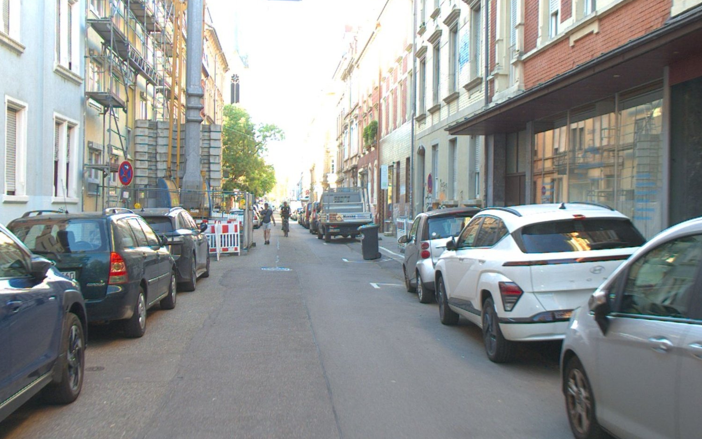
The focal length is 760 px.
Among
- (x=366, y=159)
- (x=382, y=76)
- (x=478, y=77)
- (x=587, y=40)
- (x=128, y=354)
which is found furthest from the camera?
(x=366, y=159)

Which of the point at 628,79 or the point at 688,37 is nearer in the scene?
the point at 688,37

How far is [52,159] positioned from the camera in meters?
19.2

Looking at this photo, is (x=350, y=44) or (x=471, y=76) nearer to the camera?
(x=471, y=76)

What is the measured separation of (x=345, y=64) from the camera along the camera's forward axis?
70.4 m

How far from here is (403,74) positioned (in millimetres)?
37546

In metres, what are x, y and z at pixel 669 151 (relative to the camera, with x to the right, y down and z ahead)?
(4.58, -0.93, 10.97)

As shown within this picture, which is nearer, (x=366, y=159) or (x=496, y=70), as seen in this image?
(x=496, y=70)

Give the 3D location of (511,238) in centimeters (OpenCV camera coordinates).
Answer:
(168, 20, 799)

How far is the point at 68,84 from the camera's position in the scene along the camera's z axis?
20480mm

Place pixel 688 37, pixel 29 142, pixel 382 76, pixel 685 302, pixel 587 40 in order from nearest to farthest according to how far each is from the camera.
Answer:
pixel 685 302
pixel 688 37
pixel 587 40
pixel 29 142
pixel 382 76

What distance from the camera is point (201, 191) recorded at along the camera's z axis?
2637 centimetres

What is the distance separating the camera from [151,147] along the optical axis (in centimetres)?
2781

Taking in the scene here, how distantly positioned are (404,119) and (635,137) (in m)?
23.6

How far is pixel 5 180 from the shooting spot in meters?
16.4

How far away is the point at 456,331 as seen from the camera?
388 inches

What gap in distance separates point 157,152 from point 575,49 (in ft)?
56.0

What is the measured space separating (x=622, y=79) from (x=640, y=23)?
1099 millimetres

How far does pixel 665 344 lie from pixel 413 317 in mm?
6914

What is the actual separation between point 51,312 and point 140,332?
370 cm

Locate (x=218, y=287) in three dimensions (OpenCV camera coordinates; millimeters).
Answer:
(-2530, 1225, 14354)

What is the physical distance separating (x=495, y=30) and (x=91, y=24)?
1167 centimetres

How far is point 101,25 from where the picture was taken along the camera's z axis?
22468 millimetres
